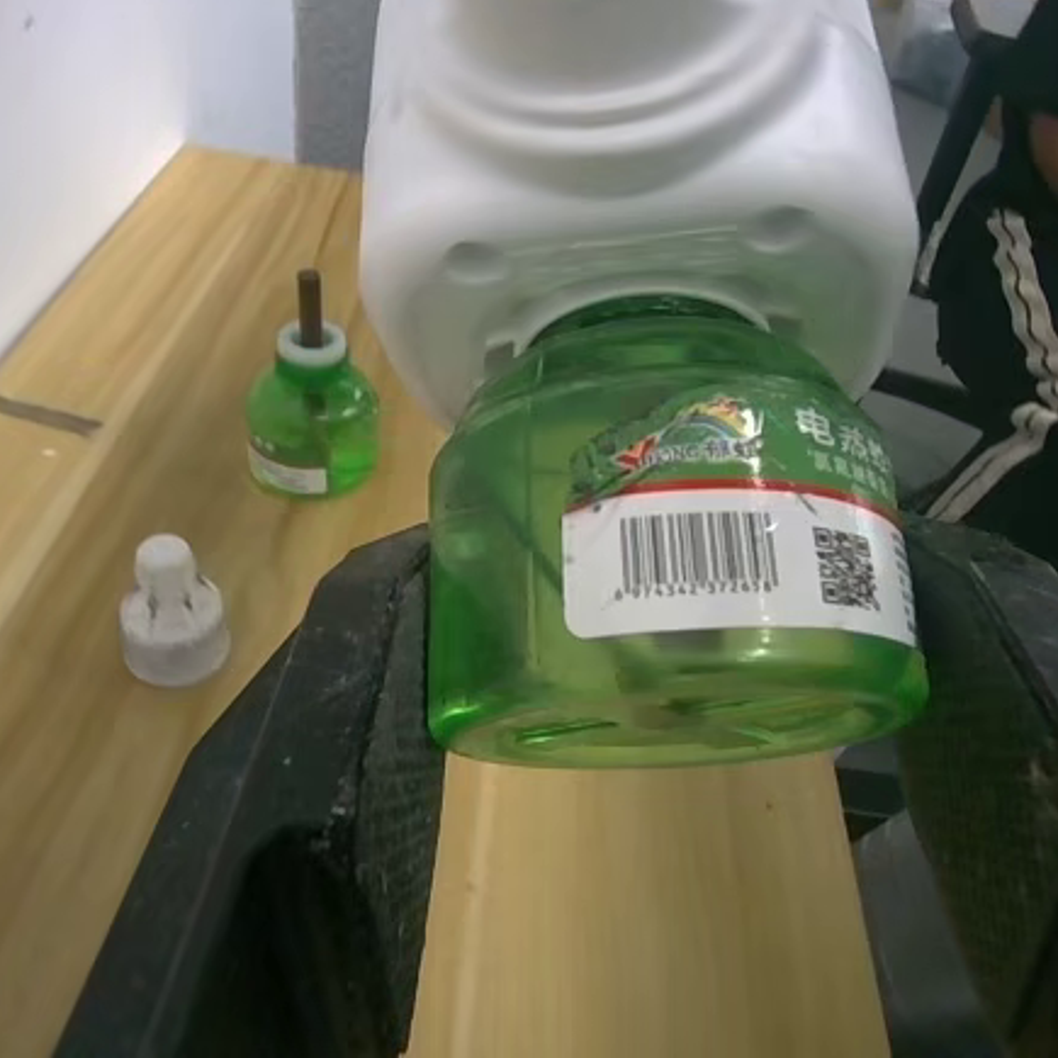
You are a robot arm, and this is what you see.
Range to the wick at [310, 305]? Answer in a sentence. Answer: The distance between the lens and the wick at [310, 305] is 286 mm.
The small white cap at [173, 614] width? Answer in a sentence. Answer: From the image, the width of the small white cap at [173, 614] is estimated at 25 mm.
